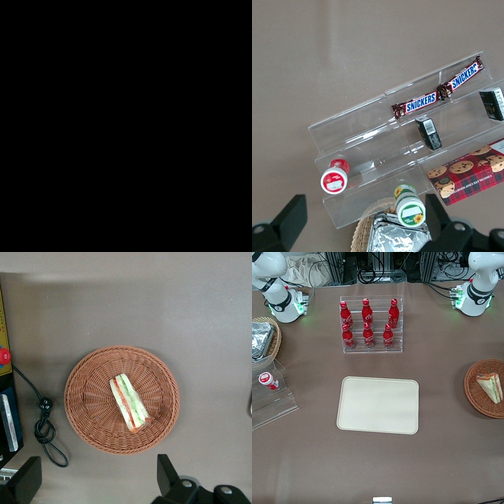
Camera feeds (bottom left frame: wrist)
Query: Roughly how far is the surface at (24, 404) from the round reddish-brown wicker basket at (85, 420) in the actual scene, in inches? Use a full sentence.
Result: distance from the surface at (24, 404) to the round reddish-brown wicker basket at (85, 420) is roughly 7.5 in
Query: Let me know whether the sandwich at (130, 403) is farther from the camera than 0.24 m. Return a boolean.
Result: true
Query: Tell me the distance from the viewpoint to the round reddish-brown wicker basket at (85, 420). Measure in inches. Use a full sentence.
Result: The distance between the lens and the round reddish-brown wicker basket at (85, 420) is 22.2 in.
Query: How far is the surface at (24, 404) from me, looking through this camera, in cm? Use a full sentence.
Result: The surface at (24, 404) sits 59.6 cm from the camera.
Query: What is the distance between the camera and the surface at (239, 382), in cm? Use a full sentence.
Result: The estimated depth of the surface at (239, 382) from the camera is 54.5 cm.
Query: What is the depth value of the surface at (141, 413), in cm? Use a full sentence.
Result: From the viewpoint of this photo, the surface at (141, 413) is 46.1 cm away.
